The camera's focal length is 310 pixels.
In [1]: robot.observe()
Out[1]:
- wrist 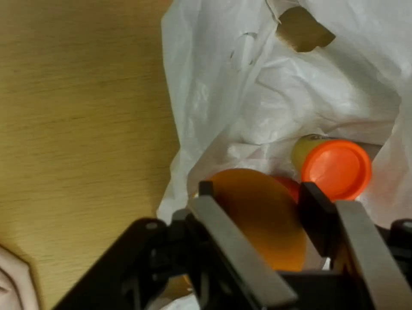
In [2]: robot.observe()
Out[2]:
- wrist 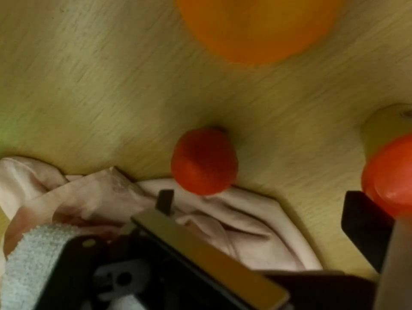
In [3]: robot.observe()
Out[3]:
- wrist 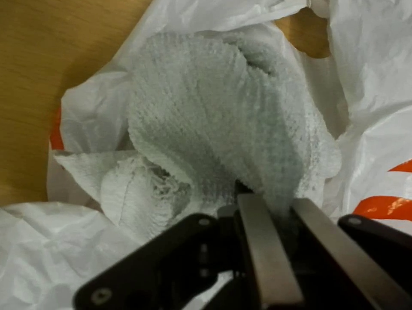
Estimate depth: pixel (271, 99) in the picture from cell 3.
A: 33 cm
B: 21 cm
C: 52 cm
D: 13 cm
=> D
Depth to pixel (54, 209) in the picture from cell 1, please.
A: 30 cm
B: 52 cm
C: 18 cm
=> A
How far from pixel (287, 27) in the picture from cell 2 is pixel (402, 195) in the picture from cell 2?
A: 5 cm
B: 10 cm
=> B
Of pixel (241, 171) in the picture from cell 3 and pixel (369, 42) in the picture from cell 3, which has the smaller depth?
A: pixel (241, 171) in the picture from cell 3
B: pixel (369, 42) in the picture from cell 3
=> A
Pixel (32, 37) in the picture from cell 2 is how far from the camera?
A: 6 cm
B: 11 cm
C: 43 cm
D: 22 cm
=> D
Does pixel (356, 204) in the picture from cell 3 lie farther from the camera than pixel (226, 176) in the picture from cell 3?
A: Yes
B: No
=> A
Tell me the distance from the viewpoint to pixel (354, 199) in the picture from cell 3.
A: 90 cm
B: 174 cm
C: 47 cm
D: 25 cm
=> D
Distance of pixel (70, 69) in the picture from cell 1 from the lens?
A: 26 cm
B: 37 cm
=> A
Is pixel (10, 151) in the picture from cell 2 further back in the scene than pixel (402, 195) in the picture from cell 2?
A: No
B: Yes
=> B
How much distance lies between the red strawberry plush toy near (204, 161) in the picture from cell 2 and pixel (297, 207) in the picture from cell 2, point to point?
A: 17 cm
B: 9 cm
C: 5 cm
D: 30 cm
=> B
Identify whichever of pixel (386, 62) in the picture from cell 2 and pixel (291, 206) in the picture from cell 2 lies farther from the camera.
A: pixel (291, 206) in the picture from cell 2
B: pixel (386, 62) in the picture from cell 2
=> A
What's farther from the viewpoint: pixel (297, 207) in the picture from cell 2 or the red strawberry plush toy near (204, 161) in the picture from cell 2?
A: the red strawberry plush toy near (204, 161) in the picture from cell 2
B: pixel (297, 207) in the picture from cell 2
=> B
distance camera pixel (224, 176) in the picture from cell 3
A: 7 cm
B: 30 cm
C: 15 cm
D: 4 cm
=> C
